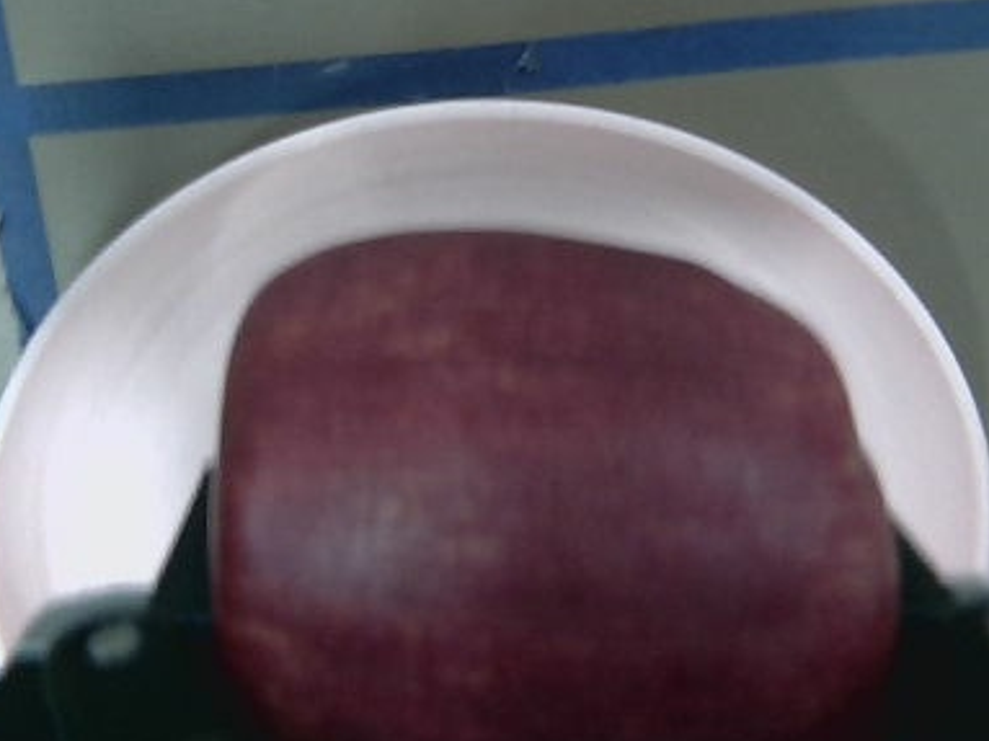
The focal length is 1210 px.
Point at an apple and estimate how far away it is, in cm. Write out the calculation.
Position in the image: (559, 574)
Edges: (213, 544), (892, 544)
Apparent size = 892 − 213 = 679 px
True size ≈ 6.8 cm
Distance from the camera = focal length × true size ÷ apparent size = 1210 × 6.8 ÷ 679 = 12.1 cm
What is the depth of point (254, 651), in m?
0.114
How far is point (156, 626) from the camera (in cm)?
11.2
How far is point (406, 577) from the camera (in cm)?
11.4
